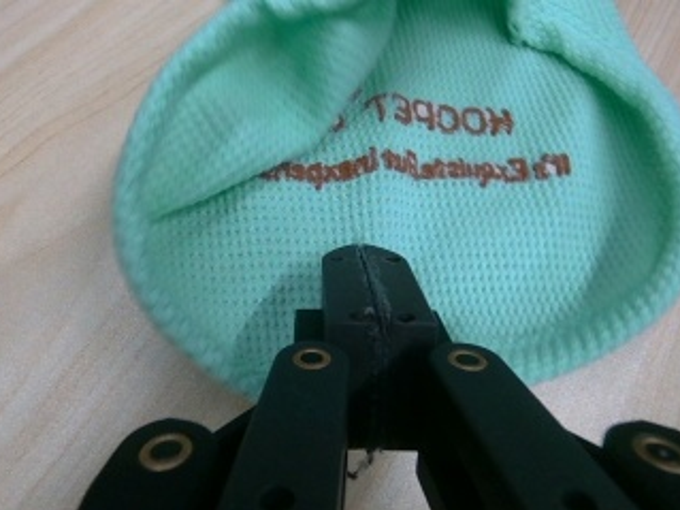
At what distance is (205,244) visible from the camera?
0.311 feet

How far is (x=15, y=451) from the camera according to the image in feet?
0.310

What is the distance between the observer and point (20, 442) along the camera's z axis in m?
0.095

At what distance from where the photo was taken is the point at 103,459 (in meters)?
0.097

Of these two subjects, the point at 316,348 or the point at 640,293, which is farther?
the point at 640,293

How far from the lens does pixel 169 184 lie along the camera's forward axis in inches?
3.68

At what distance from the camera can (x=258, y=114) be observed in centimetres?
9.9

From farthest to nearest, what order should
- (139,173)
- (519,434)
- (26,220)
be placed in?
(26,220)
(139,173)
(519,434)

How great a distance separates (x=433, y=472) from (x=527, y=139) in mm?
83

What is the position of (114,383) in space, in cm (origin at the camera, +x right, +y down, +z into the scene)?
(-5.1, 2.9, 10.2)

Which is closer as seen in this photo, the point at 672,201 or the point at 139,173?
the point at 139,173

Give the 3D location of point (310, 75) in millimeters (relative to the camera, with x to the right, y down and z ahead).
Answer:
(-7, -41, 106)

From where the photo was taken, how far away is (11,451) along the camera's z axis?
0.095 meters

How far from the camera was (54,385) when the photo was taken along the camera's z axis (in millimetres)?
100

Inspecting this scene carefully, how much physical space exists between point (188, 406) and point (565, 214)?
3.80 inches

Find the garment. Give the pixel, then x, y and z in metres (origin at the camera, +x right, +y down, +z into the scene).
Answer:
(423,201), at (0.018, -0.012, 0.105)

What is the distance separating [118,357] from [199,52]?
69mm

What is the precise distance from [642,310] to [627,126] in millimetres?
48
